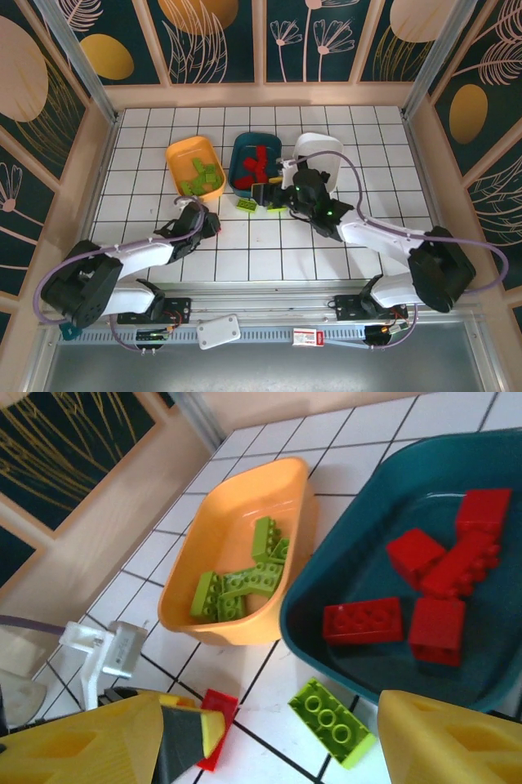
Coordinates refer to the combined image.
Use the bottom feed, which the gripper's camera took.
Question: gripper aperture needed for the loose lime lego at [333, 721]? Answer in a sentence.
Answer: Side to side, the width of the loose lime lego at [333, 721] is about 3.2cm.

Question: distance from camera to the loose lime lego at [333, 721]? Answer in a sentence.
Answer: From the look of it, the loose lime lego at [333, 721] is 24.1cm from the camera.

